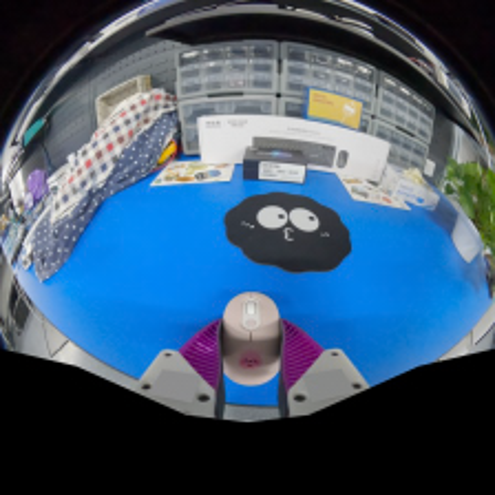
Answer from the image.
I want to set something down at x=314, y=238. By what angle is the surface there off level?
3 degrees
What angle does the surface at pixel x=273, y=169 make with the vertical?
0 degrees
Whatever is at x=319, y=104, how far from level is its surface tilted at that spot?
90 degrees
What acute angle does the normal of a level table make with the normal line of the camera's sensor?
43 degrees
